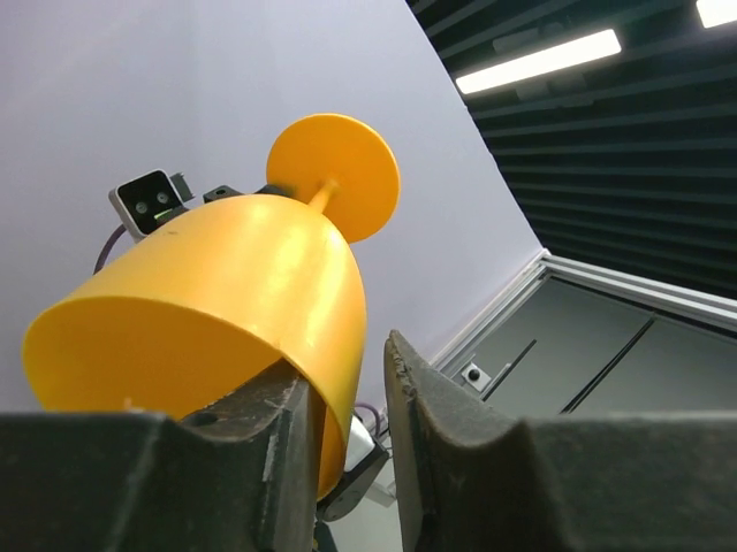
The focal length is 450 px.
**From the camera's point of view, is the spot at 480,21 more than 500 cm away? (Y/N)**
N

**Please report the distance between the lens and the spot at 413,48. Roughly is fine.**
75 cm

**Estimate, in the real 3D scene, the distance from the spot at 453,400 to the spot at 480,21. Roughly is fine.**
326 cm

